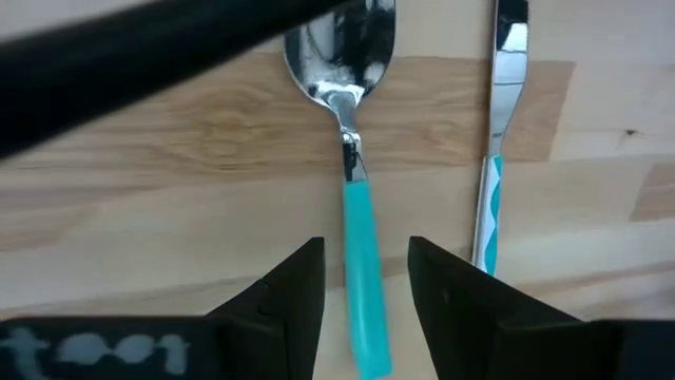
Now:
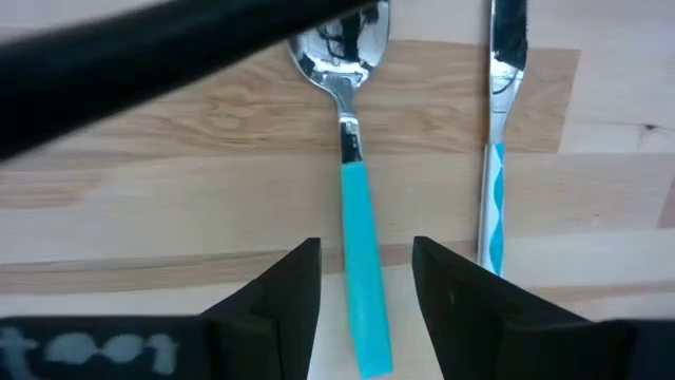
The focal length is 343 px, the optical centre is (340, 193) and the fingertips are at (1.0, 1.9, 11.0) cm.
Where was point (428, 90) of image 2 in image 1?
[430, 106]
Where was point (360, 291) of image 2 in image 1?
[360, 298]
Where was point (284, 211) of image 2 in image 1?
[284, 234]
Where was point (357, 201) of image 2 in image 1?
[360, 221]
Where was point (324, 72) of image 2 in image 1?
[325, 90]
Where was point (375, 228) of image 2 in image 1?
[377, 242]
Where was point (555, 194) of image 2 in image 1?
[545, 198]
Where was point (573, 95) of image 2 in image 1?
[565, 105]
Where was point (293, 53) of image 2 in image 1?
[294, 73]
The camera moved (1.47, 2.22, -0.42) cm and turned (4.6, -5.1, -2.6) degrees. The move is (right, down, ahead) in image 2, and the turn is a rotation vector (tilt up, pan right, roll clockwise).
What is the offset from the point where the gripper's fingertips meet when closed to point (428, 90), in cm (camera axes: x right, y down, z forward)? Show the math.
Match in image 1: (430, 106)
Lens distortion: small
With the camera's turn undone = (430, 106) rotated by (-4.6, 5.1, 2.6) degrees = (465, 138)
Shift in y = 138 − 90 = 48 px
Pixels from centre = 138 − 193 = -55 px
Depth = (focal length × move down − pixels from centre × move ahead) / shift = (343 × 2.22 − (-55) × (-0.42)) / 48 = (761.46 − 23.1) / 48 = 738.36 / 48 = 15.4 cm
Right of the camera = (x − centre x) × depth / focal length = (428 − 340) × 15.4 / 343 = 4.0 cm
Down from the camera = (y − centre y) × depth / focal length = (90 − 193) × 15.4 / 343 = -4.6 cm
Offset = (right, down, depth) − fingertips = (4.0, -4.6, 15.4) − (1.0, 1.9, 11.0) = (3.0, -6.5, 4.4) cm
Between the fingers? no
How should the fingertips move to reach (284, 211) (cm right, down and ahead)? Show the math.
Match in image 1: (284, 234)
Lens distortion: small
With the camera's turn undone = (284, 234) rotated by (-4.6, 5.1, 2.6) degrees = (312, 260)
Shift in y = 260 − 211 = 49 px
Pixels from centre = 260 − 193 = 67 px
Depth = (focal length × move down − pixels from centre × move ahead) / shift = (343 × 2.22 − 67 × (-0.42)) / 49 = (761.46 − (-28.14)) / 49 = 789.6 / 49 = 16.1 cm
Right of the camera = (x − centre x) × depth / focal length = (284 − 340) × 16.1 / 343 = -2.6 cm
Down from the camera = (y − centre y) × depth / focal length = (211 − 193) × 16.1 / 343 = 0.8 cm
Offset = (right, down, depth) − fingertips = (-2.6, 0.8, 16.1) − (1.0, 1.9, 11.0) = (-3.6, -1.1, 5.1) cm
Between the fingers? no
